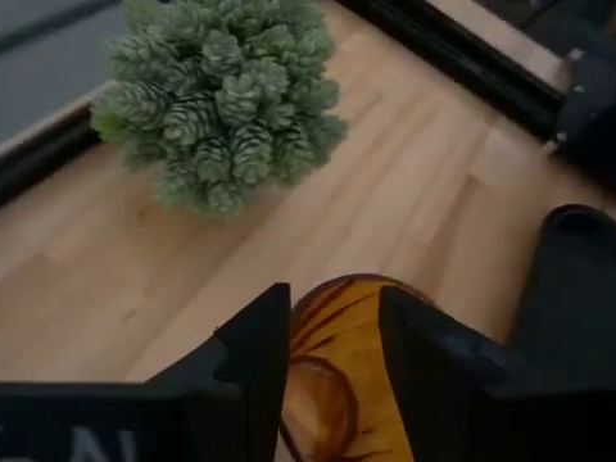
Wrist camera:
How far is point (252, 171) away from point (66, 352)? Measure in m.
0.146 m
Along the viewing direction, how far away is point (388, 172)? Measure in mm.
366 mm
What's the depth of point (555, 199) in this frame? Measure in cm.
41.8 cm
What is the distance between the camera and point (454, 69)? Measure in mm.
461 mm
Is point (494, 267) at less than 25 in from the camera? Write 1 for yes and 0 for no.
1
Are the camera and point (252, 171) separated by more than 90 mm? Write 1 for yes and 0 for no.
1
